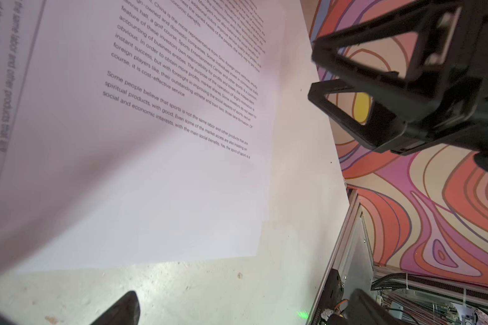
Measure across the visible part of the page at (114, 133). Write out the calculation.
Real span ≈ 21.4 cm
Edge pixels: (16, 125), (270, 147)
Span in pixels = √((270 - 16)² + (147 - 125)²) = 255 px
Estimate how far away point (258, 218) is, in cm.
24.6
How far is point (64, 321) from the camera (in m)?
0.12
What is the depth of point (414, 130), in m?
0.15
